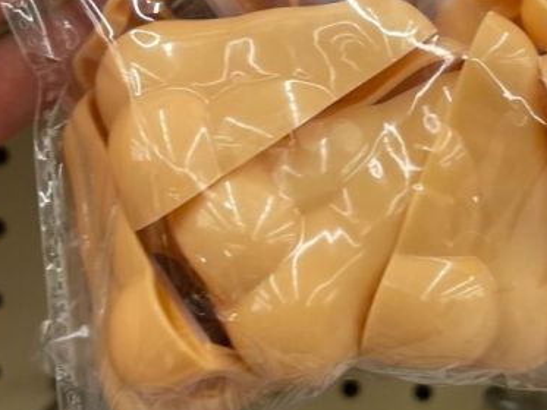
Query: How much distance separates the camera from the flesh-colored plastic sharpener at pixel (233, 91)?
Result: 30.4 cm
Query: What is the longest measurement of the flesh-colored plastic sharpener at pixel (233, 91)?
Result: 5.4 cm
